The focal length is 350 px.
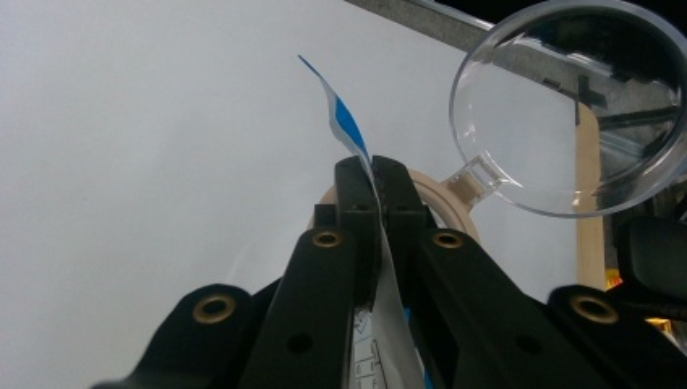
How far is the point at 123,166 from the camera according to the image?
0.234 meters

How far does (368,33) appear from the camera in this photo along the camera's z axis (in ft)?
1.101

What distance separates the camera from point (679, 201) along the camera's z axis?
48.91 inches

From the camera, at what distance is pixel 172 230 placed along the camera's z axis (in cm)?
22.4

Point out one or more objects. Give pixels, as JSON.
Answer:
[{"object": "clear round lid", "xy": [567, 104]}, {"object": "pale wooden ring", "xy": [444, 198]}]

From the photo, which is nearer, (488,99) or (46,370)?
(46,370)

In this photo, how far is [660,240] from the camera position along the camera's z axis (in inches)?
12.67

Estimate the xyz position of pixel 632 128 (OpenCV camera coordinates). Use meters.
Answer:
(1.113, -0.252, 1.340)

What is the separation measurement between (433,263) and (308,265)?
2.5 centimetres

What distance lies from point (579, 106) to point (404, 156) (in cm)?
23.1

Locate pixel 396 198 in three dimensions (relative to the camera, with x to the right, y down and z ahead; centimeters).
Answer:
(1.4, 0.1, 9.7)

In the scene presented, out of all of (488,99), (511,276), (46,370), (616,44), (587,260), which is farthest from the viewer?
(488,99)

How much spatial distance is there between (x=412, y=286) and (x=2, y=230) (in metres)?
0.248

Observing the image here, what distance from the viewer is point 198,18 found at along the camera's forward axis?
298 millimetres

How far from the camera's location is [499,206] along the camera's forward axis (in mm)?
288

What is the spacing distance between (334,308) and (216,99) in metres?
0.250

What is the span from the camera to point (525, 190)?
0.494 ft

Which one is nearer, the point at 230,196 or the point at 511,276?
the point at 230,196
